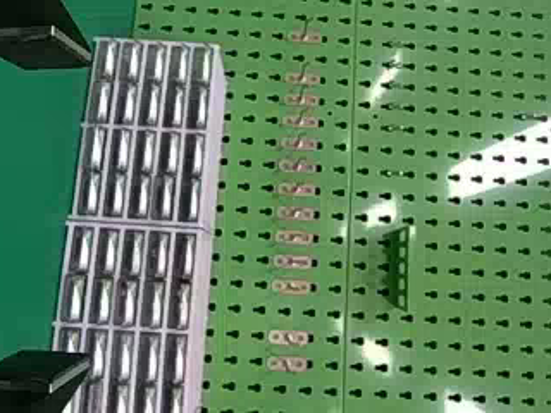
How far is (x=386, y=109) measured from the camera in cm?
82.3

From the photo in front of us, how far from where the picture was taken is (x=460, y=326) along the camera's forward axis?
0.742 metres

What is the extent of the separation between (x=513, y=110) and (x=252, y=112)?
0.580 metres

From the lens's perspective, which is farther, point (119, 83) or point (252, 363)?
point (252, 363)

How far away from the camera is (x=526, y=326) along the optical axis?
75.6 cm

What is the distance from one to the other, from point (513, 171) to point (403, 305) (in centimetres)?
39.5

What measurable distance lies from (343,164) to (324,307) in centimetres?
29.9

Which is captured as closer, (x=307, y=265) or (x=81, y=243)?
(x=81, y=243)

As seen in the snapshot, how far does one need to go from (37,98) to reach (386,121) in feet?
2.121

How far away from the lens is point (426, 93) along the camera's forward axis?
822mm

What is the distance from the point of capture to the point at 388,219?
0.789 metres

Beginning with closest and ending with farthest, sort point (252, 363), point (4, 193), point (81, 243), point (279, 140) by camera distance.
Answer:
point (4, 193)
point (81, 243)
point (252, 363)
point (279, 140)

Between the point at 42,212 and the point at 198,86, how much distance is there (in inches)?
12.54

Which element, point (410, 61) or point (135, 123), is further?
point (410, 61)

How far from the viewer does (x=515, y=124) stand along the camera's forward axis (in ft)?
2.683

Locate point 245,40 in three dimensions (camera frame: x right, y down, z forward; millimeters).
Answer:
(-67, -370, 829)

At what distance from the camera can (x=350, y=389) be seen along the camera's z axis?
0.718 meters

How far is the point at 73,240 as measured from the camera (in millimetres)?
598

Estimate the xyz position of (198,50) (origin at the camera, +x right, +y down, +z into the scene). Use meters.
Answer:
(-0.137, -0.278, 0.664)

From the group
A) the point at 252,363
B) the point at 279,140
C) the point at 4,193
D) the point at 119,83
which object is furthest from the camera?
the point at 279,140

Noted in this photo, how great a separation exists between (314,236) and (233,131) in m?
0.282

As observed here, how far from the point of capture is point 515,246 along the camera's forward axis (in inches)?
30.54

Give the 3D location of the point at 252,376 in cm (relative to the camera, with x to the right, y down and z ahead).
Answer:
(-4.6, 33.1, 71.8)
